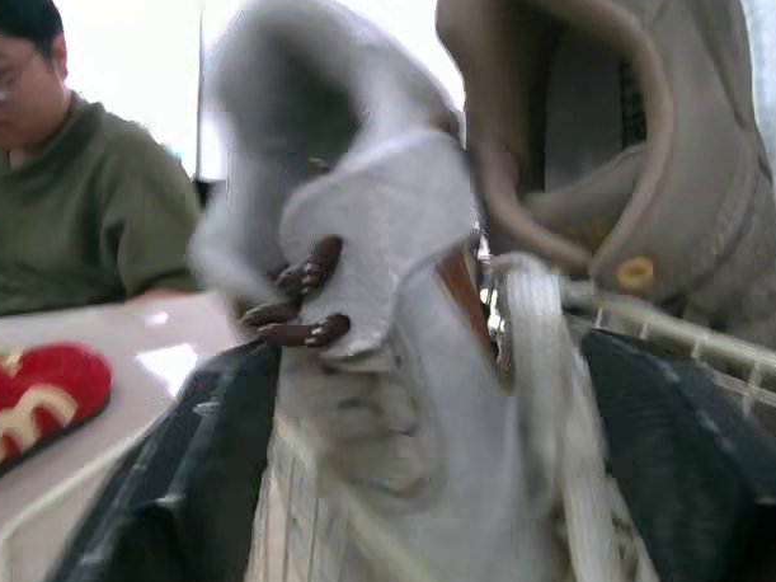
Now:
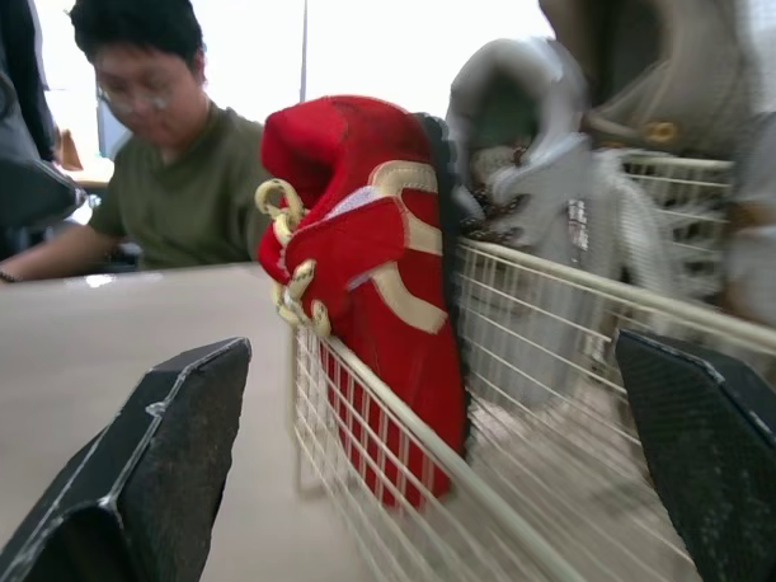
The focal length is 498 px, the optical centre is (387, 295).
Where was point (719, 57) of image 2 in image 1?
[731, 155]
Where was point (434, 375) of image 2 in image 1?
out of view
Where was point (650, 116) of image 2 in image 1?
[620, 244]
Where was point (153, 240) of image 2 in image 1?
[0, 261]
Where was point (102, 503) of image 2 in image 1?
on the gripper
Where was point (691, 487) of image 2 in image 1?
on the gripper
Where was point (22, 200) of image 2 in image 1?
out of view
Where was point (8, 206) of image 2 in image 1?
out of view
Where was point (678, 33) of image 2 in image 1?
[666, 107]
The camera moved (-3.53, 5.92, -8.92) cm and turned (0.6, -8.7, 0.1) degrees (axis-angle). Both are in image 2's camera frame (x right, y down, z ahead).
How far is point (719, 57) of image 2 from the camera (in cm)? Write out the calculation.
Same point in image 1: (731, 155)
Lens distortion: small
Corrected for the turn = (731, 155) rotated by (-0.6, 8.7, -0.1) degrees = (855, 142)
Parallax in x = 855 - 719 = 136 px
Pixels from centre = 855 - 387 = 468 px
Depth = (focal length × move right - pixels from centre × move ahead) / parallax = (498 × (-3.53) - 468 × (-8.92)) / 136 = (-1757.94 - (-4174.56)) / 136 = 2416.62 / 136 = 17.8 cm
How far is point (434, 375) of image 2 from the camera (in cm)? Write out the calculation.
Same point in image 1: out of view, so can't triangulate
Depth ≈ 17.7 cm
